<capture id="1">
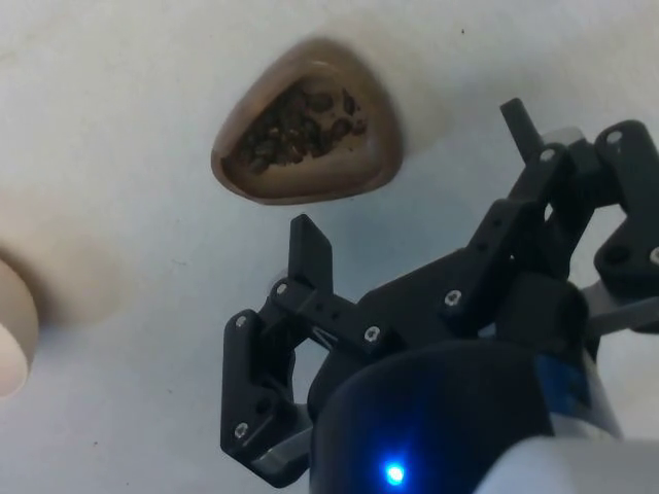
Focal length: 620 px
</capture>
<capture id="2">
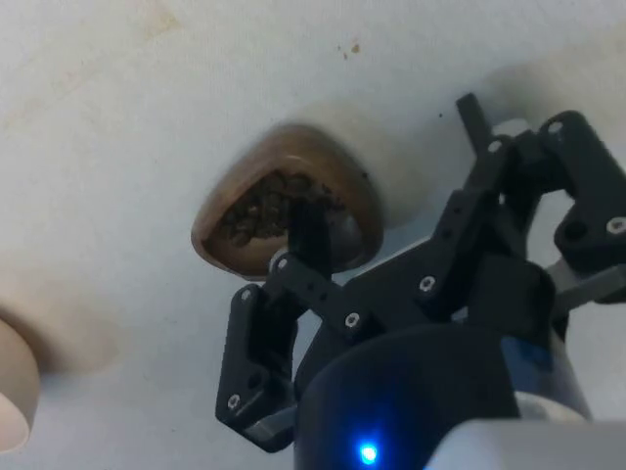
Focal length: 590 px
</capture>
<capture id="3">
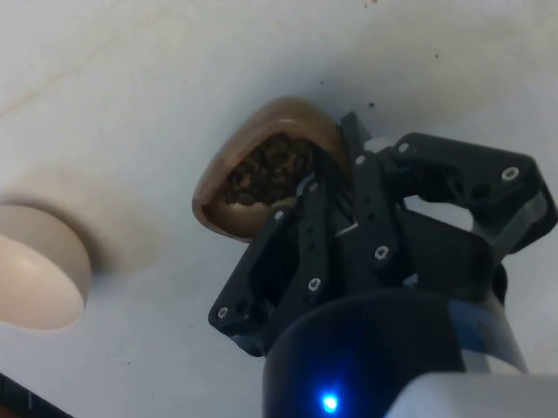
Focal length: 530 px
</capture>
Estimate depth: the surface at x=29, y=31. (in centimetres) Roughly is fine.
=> 32 cm
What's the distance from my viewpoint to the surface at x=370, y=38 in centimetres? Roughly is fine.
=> 28 cm
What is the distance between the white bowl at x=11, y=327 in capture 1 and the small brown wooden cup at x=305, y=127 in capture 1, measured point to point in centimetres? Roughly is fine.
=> 21 cm
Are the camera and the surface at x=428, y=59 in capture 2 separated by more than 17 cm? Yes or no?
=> yes
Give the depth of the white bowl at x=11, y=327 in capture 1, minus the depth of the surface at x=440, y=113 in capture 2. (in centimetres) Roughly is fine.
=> 11 cm
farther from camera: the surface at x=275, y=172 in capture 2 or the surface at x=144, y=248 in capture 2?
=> the surface at x=144, y=248 in capture 2
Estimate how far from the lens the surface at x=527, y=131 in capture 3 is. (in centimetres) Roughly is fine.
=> 31 cm
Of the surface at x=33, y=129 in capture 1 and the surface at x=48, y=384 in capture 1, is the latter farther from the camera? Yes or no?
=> yes
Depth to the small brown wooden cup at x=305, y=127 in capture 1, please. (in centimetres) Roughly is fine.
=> 31 cm
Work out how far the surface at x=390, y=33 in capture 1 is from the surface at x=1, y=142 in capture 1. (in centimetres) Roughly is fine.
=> 22 cm
